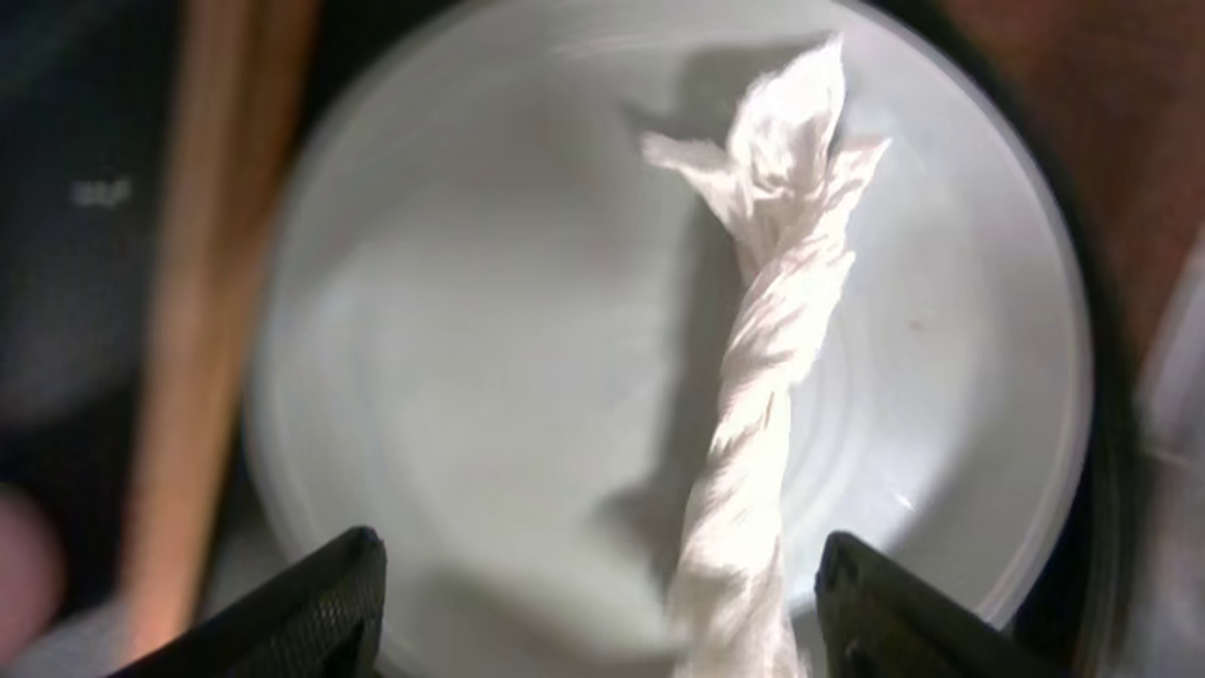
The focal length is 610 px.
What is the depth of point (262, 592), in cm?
7.0
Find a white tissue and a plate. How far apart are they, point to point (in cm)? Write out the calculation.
White tissue: pixel (780, 185), depth: about 14.9 cm
Plate: pixel (503, 294), depth: about 16.8 cm
Offset in the image plane: about 7.5 cm
Depth offset = 16.8 - 14.9 = 1.9 cm
Straight-line distance = sqrt(offset in the image plane^2 + depth offset^2) = sqrt(7.5^2 + 1.9^2) = 7.7 cm
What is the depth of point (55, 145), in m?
0.176
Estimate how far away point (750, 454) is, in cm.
13.9
